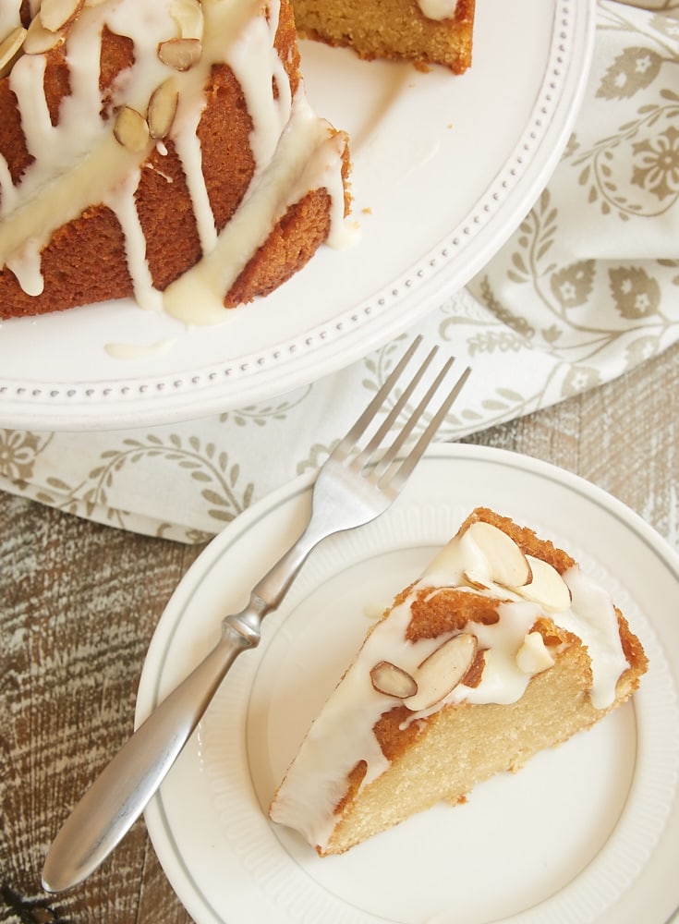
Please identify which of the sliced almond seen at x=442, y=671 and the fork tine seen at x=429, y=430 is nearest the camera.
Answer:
the sliced almond
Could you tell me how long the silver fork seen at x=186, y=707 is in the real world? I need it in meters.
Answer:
0.178 m
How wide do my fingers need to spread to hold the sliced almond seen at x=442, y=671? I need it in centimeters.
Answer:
1.0 cm
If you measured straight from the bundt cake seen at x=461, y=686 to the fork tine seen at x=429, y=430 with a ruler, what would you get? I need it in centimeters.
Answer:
10.2 cm
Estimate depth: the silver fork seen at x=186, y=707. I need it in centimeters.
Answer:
44.0 cm
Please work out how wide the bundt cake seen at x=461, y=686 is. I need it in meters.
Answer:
0.054 m
